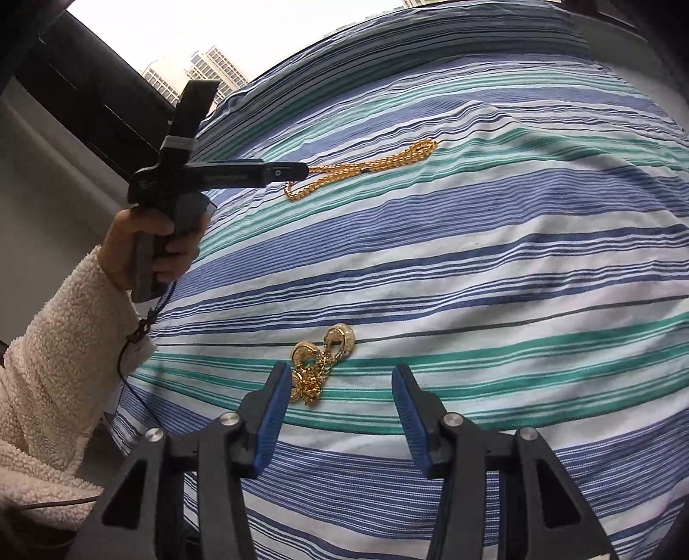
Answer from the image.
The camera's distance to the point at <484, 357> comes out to 13.7 cm.
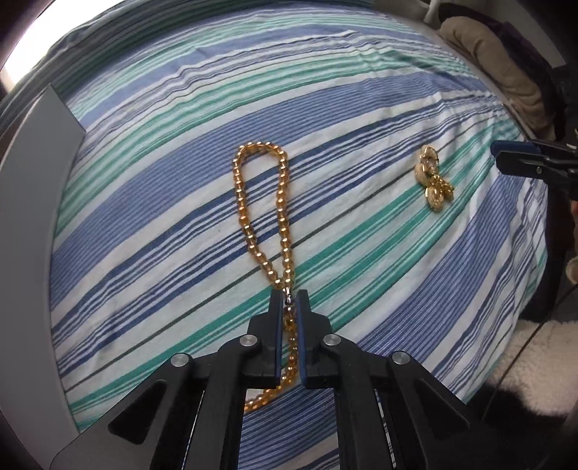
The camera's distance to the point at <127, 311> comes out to 12.2 cm.
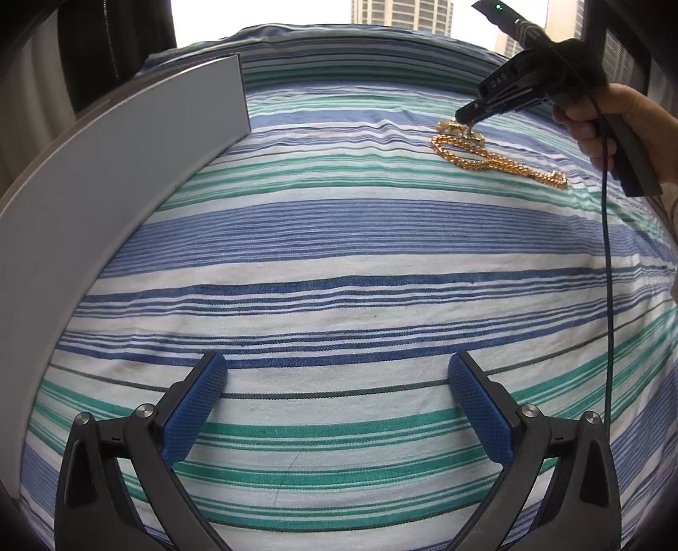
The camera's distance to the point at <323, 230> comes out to 15.6 cm.
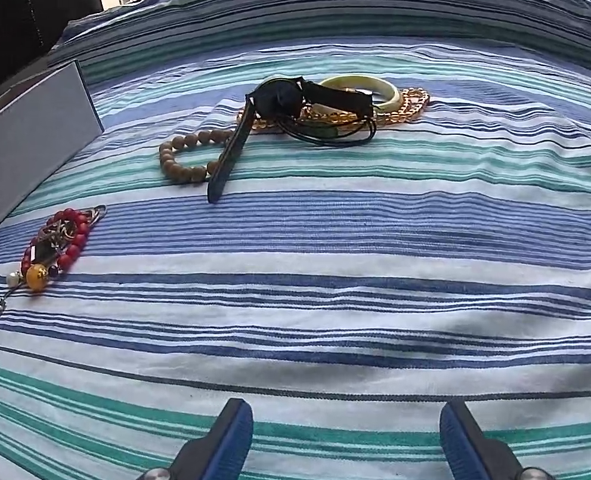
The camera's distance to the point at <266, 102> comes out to 29.4 cm.
